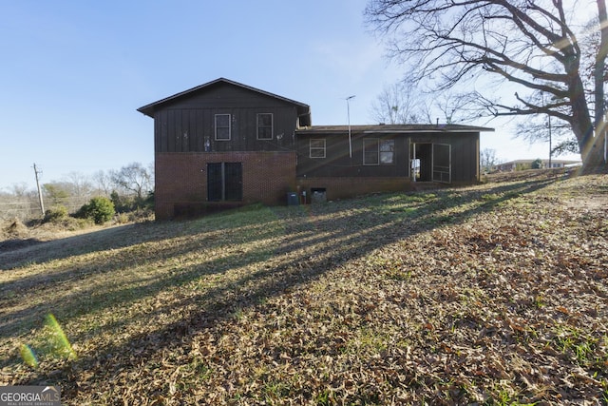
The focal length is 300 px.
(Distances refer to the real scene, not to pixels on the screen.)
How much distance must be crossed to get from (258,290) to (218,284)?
875mm

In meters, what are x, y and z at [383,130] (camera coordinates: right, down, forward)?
(4.13, -3.76, 15.41)

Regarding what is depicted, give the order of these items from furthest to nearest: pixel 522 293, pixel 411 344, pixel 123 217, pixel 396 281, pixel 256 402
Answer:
pixel 123 217, pixel 396 281, pixel 522 293, pixel 411 344, pixel 256 402

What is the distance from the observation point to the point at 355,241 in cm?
699

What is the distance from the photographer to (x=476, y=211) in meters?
8.52

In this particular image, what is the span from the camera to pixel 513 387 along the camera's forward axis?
2355 mm

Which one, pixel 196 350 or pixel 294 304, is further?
pixel 294 304

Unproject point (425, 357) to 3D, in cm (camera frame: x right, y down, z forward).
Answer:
(115, 147, 280)

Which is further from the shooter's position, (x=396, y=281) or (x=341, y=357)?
(x=396, y=281)

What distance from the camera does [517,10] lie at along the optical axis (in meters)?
14.7

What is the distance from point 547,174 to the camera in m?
17.6

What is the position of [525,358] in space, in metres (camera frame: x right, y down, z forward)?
(1.97, 1.38, 2.62)

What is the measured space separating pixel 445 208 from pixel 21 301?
1071 centimetres

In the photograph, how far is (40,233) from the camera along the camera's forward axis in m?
18.4

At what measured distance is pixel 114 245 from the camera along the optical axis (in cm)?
1008

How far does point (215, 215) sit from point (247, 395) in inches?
512

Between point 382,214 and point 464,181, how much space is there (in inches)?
355

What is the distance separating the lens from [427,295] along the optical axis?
400 cm

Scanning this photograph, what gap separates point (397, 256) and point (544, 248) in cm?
243

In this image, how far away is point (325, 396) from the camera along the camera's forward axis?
8.26 ft

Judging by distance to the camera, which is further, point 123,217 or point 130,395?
point 123,217

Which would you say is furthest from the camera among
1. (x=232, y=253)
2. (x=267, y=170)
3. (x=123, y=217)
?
(x=123, y=217)

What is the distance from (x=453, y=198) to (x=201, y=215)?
11774 millimetres
